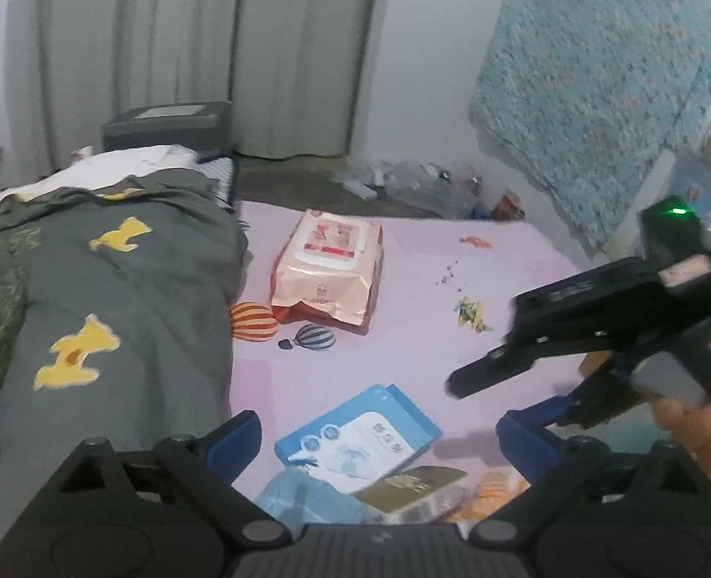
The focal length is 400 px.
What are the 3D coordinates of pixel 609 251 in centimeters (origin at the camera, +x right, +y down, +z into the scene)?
(87.9, -14.9, 116.9)

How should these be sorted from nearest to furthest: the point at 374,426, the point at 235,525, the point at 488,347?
the point at 235,525 < the point at 374,426 < the point at 488,347

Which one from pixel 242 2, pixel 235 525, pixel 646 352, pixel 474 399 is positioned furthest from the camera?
pixel 242 2

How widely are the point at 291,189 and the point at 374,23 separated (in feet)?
3.374

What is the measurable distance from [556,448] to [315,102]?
233.4 centimetres

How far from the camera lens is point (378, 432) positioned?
303 mm

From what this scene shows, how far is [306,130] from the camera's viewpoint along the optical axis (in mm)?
2211

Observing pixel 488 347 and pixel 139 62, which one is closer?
pixel 488 347

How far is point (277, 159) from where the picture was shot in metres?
2.269

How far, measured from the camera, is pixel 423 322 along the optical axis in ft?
1.522

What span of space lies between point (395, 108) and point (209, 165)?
161.8cm

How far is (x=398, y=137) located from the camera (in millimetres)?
2085

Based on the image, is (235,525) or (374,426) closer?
(235,525)

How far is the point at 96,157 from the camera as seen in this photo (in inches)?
23.29

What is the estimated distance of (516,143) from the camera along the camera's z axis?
1.626m

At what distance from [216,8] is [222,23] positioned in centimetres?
10.3

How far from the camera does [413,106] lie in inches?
77.52

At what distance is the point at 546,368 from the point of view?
42.1 cm

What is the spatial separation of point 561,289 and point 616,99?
136.8 centimetres

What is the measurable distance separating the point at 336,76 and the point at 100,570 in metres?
2.355

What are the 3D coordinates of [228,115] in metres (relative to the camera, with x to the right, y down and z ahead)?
(-0.625, -0.856, 1.740)

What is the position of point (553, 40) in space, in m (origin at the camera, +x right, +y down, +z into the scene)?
(0.814, -1.087, 1.286)

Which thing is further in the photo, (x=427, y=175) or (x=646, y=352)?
(x=427, y=175)
